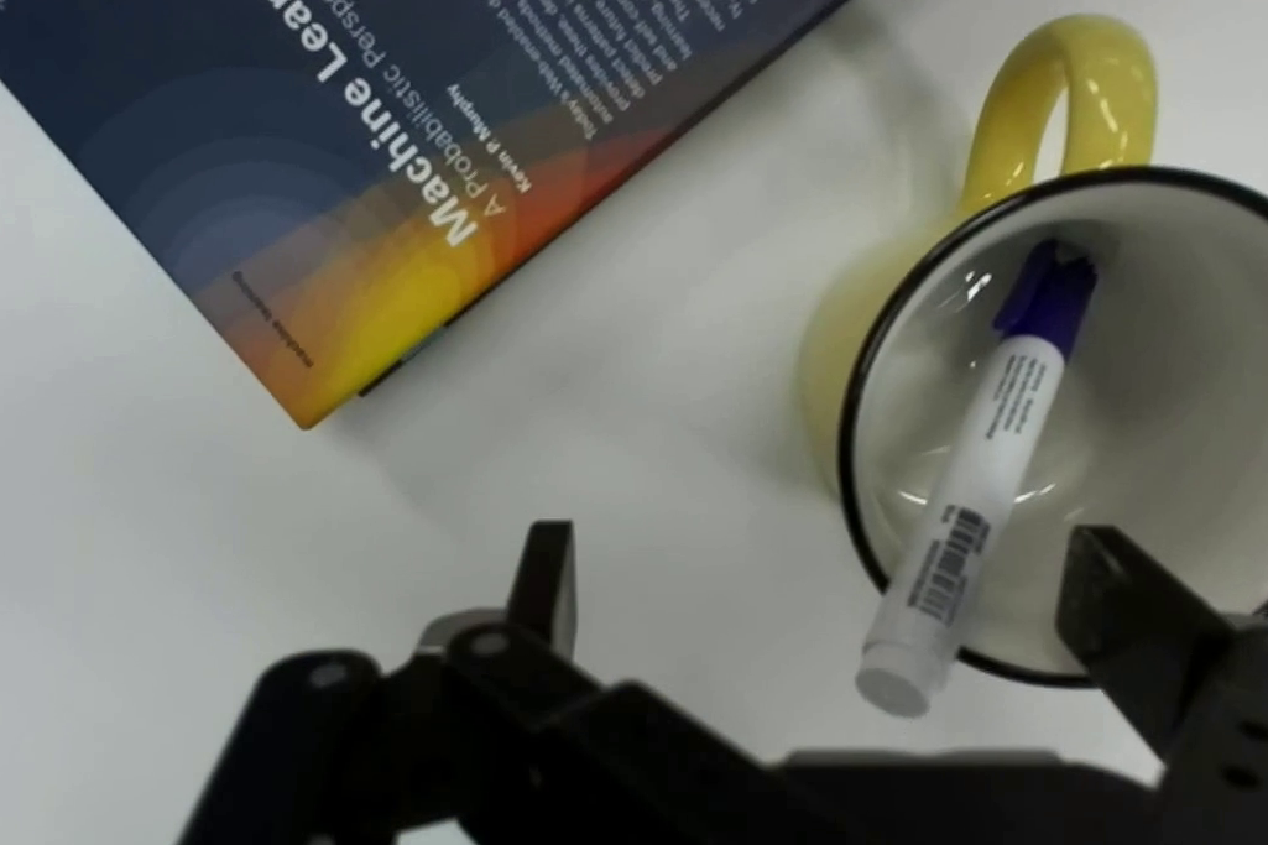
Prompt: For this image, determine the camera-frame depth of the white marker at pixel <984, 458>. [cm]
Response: 17.5

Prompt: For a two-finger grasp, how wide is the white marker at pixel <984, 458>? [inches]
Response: 0.6

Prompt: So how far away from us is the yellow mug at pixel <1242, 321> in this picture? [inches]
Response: 6.9

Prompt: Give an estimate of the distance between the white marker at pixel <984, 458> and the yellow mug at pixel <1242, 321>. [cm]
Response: 5.7

